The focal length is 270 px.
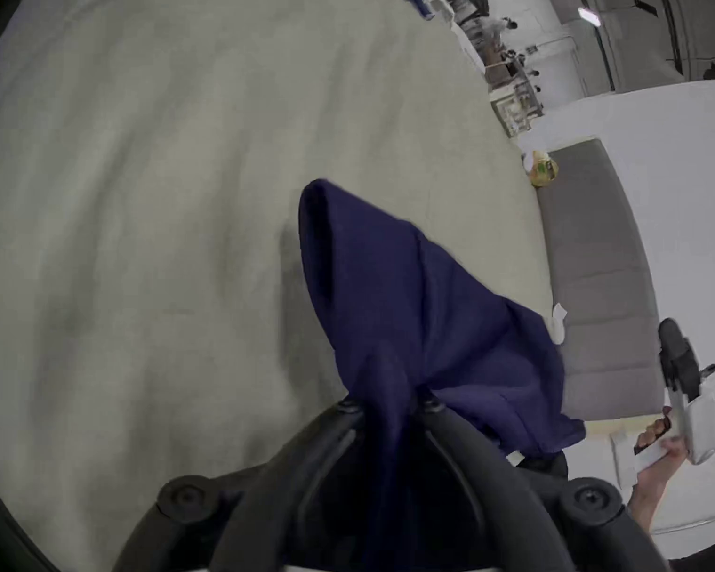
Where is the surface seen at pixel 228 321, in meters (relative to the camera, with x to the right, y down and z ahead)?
(-0.053, 0.014, 0.103)

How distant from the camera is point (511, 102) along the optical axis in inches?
22.89

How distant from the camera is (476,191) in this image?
32.5 centimetres

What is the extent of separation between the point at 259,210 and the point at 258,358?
6.6 cm

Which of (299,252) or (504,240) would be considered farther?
(504,240)

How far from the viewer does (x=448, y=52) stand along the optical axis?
0.415 metres

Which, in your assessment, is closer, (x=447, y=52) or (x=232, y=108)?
(x=232, y=108)

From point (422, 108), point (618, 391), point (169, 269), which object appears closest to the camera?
point (169, 269)

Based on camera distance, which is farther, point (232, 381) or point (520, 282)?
point (520, 282)

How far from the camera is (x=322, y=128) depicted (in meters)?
0.148

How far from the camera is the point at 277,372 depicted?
4.47 inches

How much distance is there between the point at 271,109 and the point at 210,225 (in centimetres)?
7.6

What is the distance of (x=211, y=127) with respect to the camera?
0.332ft

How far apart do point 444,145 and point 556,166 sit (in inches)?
35.22

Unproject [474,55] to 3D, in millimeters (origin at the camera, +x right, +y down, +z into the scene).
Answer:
(493, -1067, 844)

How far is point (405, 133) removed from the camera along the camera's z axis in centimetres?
21.5

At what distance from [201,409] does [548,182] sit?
1224 millimetres

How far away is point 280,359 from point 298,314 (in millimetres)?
23

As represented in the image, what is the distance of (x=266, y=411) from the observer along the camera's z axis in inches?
4.20

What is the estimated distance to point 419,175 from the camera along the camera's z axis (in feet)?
0.724

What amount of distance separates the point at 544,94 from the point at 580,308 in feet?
29.887

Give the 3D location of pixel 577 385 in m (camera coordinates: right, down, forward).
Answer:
(0.658, 0.317, 0.592)

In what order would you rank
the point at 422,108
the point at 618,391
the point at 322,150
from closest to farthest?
1. the point at 322,150
2. the point at 422,108
3. the point at 618,391
